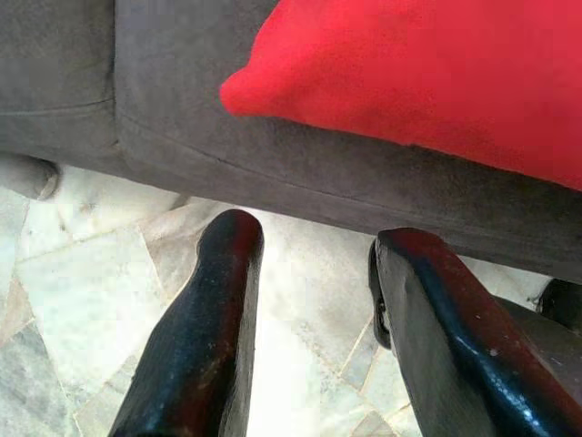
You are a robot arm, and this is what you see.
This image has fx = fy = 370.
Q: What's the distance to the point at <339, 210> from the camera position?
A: The depth at the point at <339, 210> is 25.6 cm.
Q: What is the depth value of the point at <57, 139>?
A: The estimated depth of the point at <57, 139> from the camera is 29.2 cm.
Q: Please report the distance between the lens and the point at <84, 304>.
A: The range from the camera to the point at <84, 304> is 72.7 cm.
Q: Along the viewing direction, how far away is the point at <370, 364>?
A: The estimated depth of the point at <370, 364> from the camera is 62.2 cm.
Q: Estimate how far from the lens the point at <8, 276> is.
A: The picture puts the point at <8, 276> at a depth of 75.8 cm.
